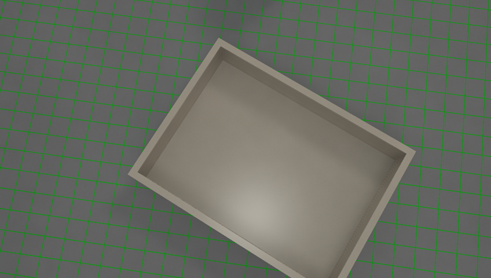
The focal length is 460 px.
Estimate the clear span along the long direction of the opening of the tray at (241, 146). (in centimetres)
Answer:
approx. 14.5 cm
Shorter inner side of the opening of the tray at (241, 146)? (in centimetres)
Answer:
approx. 10.3 cm
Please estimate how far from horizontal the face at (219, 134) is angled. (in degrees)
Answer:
approx. 0 deg
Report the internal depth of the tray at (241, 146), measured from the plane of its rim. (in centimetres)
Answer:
approx. 2.7 cm
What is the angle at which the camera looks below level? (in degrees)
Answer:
approx. 79 deg
